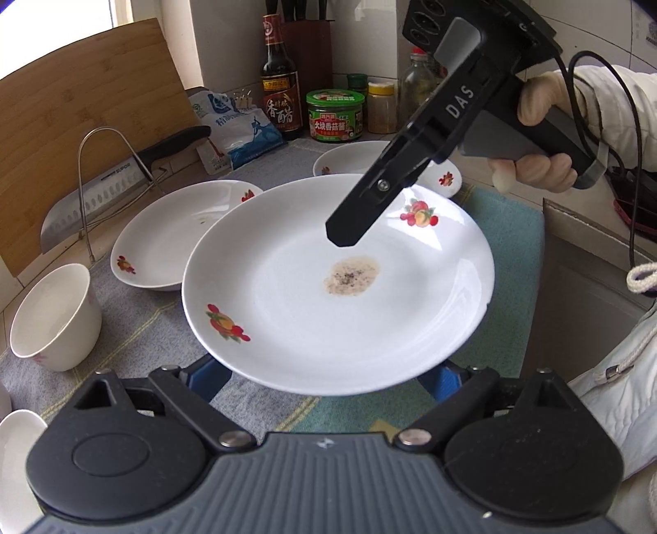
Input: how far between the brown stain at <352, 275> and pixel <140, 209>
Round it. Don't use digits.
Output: Thirty-eight centimetres
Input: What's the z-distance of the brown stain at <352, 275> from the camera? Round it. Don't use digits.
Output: Nineteen centimetres
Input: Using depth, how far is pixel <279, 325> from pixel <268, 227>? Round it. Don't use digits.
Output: Eight centimetres
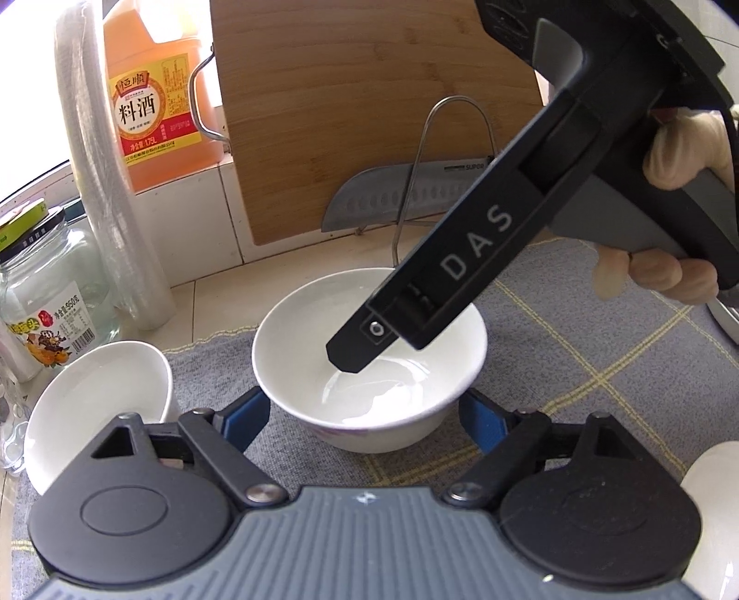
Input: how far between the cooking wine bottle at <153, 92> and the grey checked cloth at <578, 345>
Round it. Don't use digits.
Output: Forty-one centimetres
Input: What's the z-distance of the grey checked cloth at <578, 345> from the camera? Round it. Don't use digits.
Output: Twenty-one centimetres
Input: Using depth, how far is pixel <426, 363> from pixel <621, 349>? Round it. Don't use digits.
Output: Sixteen centimetres
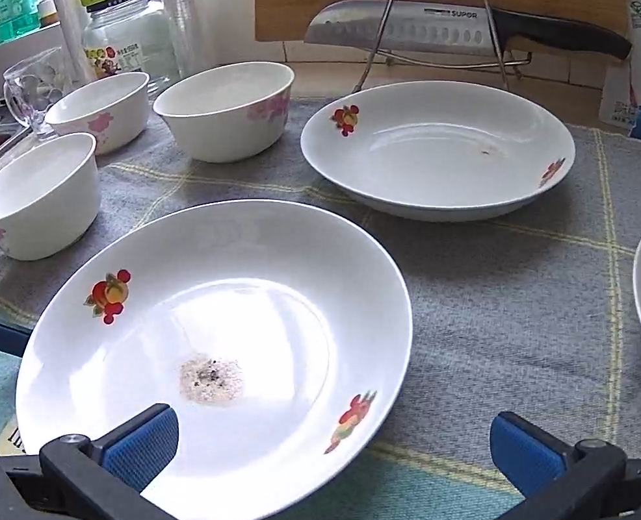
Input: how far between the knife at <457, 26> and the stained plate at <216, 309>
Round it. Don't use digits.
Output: Thirty-two centimetres
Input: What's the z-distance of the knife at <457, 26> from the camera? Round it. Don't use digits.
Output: Thirty-eight centimetres
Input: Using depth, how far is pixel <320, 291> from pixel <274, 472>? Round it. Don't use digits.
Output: Nine centimetres
